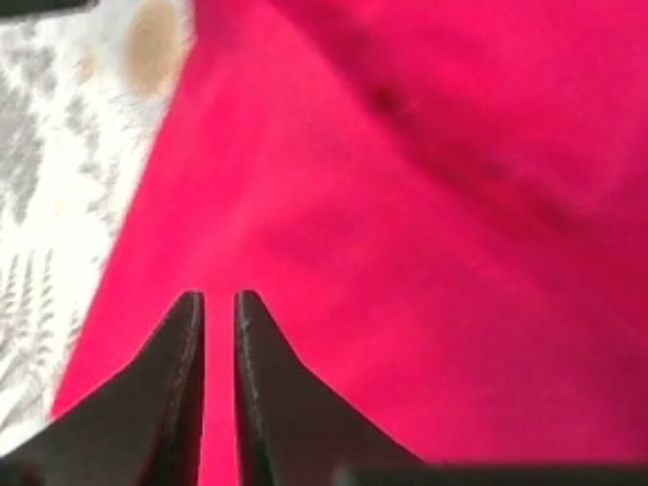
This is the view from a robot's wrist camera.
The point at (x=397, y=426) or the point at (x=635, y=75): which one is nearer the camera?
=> Looks like the point at (x=635, y=75).
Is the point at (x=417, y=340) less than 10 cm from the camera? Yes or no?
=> no
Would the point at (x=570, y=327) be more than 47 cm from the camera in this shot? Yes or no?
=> no
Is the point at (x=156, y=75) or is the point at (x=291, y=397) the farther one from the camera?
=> Probably the point at (x=156, y=75).
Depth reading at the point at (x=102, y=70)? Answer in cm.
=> Roughly 38.2 cm.
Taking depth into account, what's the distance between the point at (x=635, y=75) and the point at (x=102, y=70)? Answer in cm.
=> roughly 25.6 cm
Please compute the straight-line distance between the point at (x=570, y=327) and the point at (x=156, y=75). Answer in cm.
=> About 21.0 cm, straight-line.
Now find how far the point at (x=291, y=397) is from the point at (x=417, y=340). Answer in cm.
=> 13.1 cm
